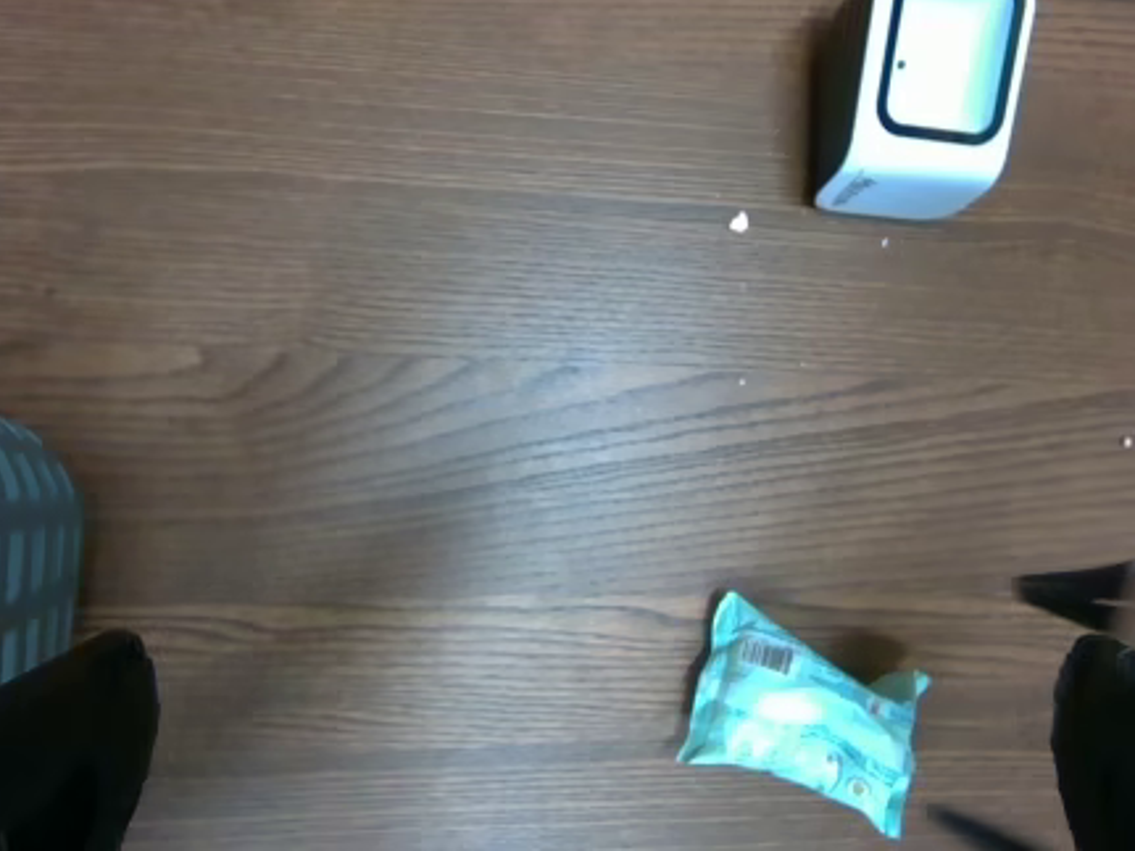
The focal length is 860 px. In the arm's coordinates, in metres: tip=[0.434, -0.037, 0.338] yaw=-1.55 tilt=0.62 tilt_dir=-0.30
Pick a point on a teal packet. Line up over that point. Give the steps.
Teal packet: at (786, 717)
Where the gripper would land: (436, 529)
Gap right in the image ≈ 0.172 m
Gap up in the image ≈ -0.091 m
Image right, in the arm's axes = (cos(yaw), sin(yaw)) = (cos(-1.55), sin(-1.55)) = (0.021, -1.000)
Image up, in the arm's axes = (-sin(yaw), cos(yaw)) = (1.000, 0.021)
Move = gap right × image right + gap up × image up = 0.172 × (0.021, -1.000) + (-0.091) × (1.000, 0.021) = (-0.087, -0.174) m
Target = tip + move = (0.434, -0.037) + (-0.087, -0.174) = (0.347, -0.211) m
Length of the move = √((-0.087)² + (-0.174)²) = 0.195 m
Lined up to begin with (within 0.02 m)? 0.195 ≥ 0.02, so no
